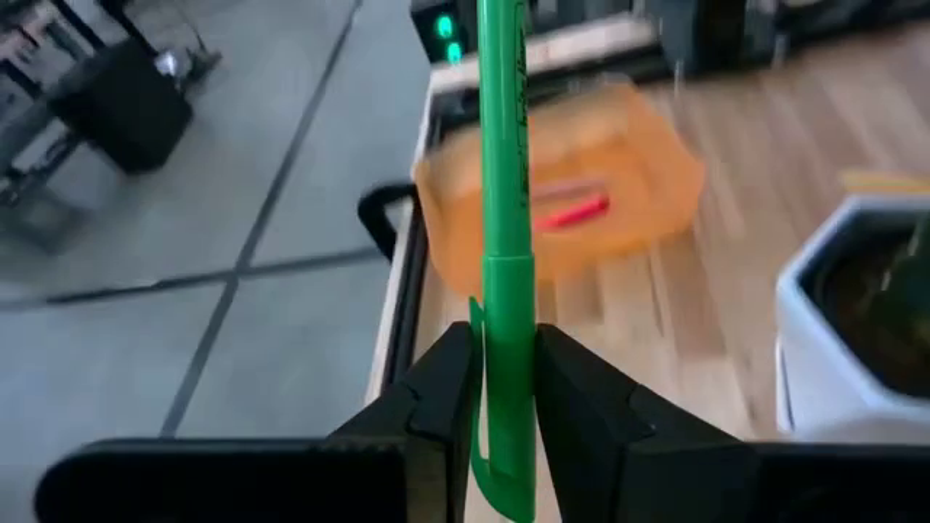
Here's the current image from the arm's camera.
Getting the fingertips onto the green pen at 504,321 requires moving 0.2 cm to the left, 1.0 cm up and 0.8 cm back.
